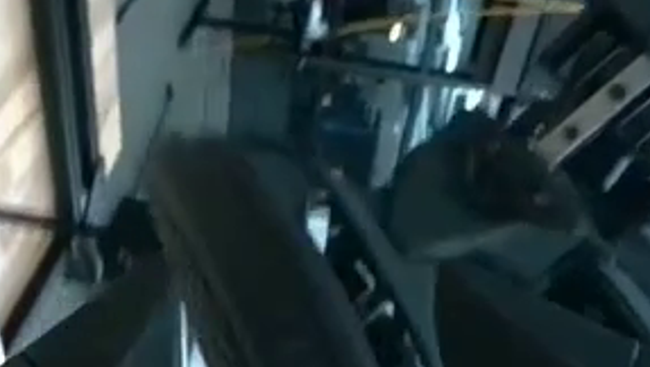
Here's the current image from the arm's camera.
the spot at (93, 53) vs the spot at (569, 87) farther:
the spot at (93, 53)
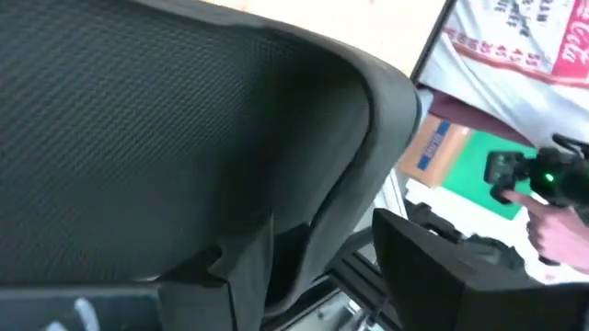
the spot at (120, 62) vs the spot at (367, 309) farther:
the spot at (367, 309)
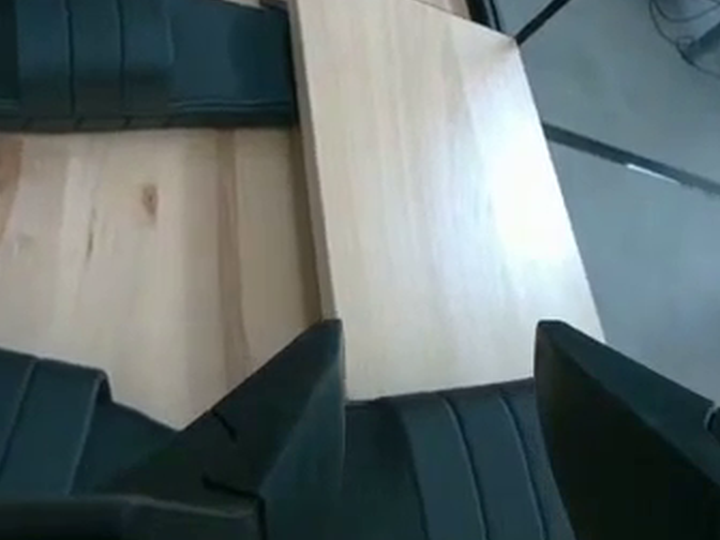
the spot at (258, 343) vs the spot at (628, 264) farther:
the spot at (628, 264)
